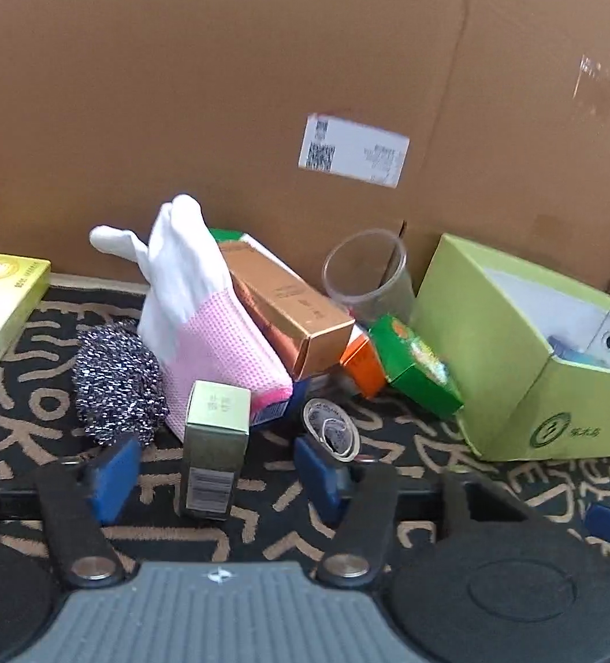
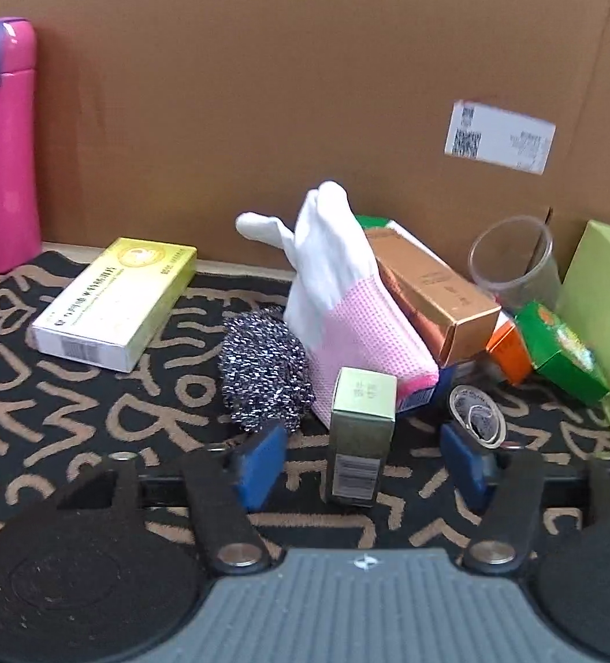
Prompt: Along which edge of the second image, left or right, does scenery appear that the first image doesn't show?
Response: Left.

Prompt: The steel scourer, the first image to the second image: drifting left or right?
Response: Right.

